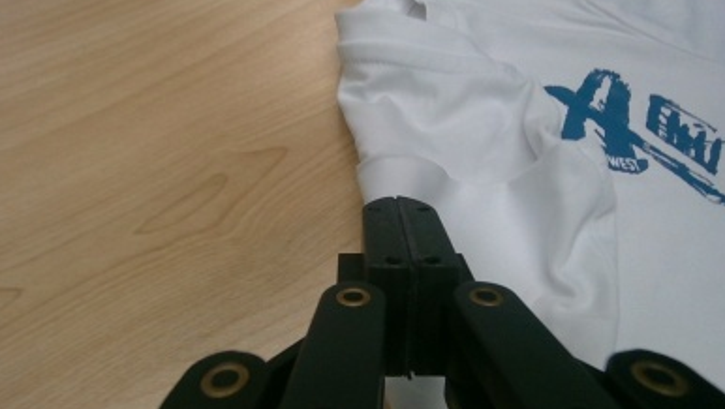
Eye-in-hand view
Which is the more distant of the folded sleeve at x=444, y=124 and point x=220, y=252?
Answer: folded sleeve at x=444, y=124
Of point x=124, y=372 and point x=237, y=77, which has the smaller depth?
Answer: point x=124, y=372
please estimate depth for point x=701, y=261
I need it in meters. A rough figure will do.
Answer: 0.14
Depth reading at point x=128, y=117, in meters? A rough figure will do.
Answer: 0.17
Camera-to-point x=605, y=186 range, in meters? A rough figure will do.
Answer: 0.15
